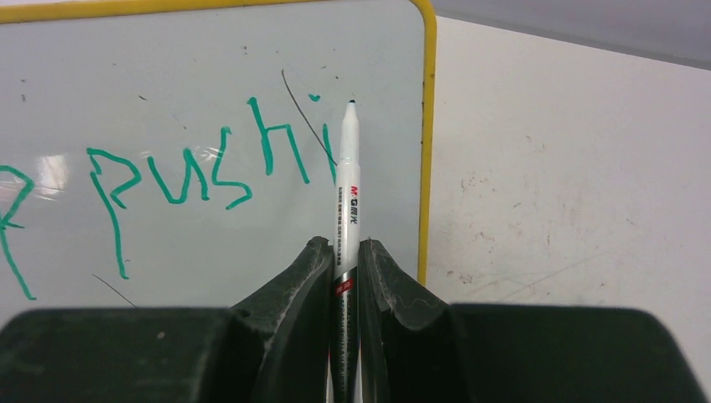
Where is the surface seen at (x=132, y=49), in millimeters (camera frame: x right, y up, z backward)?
(-89, 62, -146)

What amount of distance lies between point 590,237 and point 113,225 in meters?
0.361

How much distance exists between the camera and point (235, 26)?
149 millimetres

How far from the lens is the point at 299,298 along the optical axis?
0.082 meters

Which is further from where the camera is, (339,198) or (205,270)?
(205,270)

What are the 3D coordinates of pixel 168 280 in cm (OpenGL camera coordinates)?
(-10.5, -4.5, -20.5)

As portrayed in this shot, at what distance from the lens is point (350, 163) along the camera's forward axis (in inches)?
5.66

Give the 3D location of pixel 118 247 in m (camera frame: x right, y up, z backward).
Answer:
(-0.123, -0.024, -0.189)

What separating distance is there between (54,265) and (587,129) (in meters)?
0.460

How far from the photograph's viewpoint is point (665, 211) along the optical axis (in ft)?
1.111

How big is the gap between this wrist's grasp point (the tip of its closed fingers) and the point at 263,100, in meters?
0.076

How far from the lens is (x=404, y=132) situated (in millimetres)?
182

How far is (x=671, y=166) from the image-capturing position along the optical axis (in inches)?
14.37

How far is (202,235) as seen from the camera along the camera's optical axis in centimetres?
19.5

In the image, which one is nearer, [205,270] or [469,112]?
[205,270]

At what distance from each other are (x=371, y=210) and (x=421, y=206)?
0.093 feet

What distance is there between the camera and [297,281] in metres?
0.093

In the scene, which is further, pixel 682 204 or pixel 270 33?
pixel 682 204

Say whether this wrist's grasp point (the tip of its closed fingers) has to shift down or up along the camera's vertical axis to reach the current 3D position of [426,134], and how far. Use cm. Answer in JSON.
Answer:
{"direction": "up", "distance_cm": 5.2}

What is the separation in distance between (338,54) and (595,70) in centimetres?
40.6

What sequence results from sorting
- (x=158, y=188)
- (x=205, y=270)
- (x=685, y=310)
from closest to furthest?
(x=158, y=188) < (x=205, y=270) < (x=685, y=310)

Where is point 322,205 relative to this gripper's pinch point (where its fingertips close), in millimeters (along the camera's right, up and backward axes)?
(-14, 16, -49)

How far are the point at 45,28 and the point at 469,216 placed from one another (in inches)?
11.79

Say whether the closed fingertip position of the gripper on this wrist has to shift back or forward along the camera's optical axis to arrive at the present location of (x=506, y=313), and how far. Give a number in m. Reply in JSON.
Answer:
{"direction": "back", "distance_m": 0.117}

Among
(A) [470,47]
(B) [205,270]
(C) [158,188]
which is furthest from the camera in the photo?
(A) [470,47]

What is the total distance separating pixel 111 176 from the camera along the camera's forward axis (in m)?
0.170

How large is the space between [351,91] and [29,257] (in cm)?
18.2
